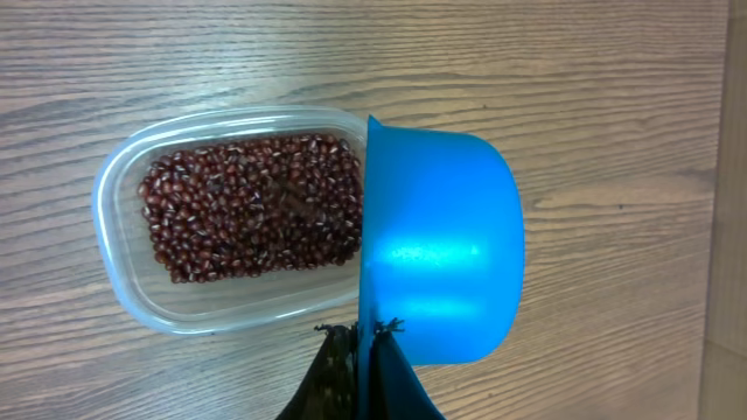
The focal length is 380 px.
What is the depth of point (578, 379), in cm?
40.8
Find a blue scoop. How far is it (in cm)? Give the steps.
Pixel: (441, 264)
Edge pixels: (363, 244), (523, 251)
Apparent size = sqrt((523 - 363)^2 + (251 - 244)^2) = 160 px
Actual size: about 4.6 cm
Distance = focal length * actual size / apparent size = 380 * 4.6 / 160 = 10.9 cm
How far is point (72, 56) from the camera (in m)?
0.226
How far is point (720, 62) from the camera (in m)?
0.400
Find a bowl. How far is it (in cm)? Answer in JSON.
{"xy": [159, 309], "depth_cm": 20.1}
